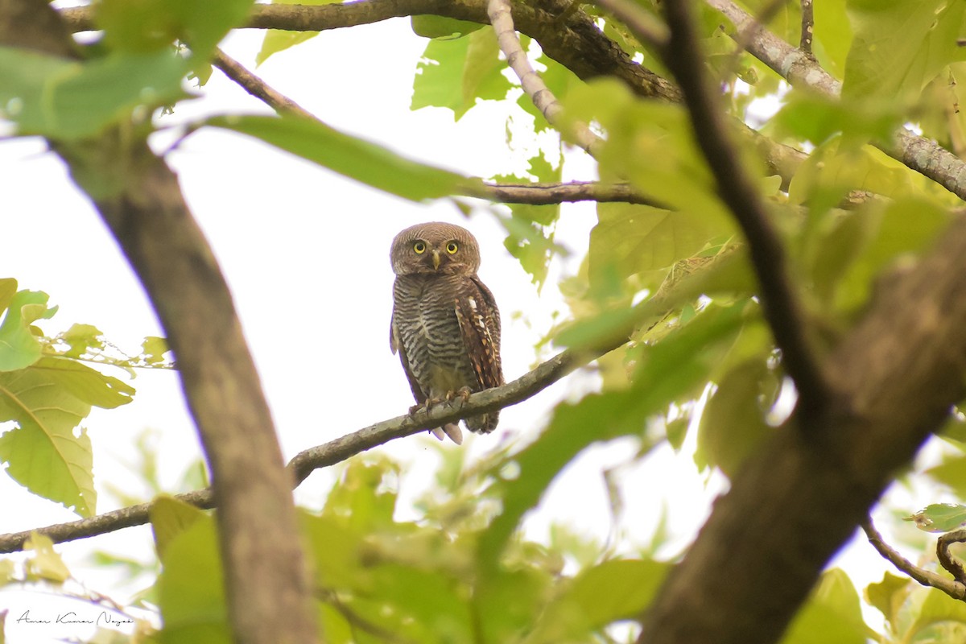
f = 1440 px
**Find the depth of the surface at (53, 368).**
That's 0.702 m.

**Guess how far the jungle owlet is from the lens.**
That's 1.207 m.

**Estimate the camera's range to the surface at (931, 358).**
The depth is 0.486 m.

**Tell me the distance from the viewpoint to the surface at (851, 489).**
0.487 m, roughly.

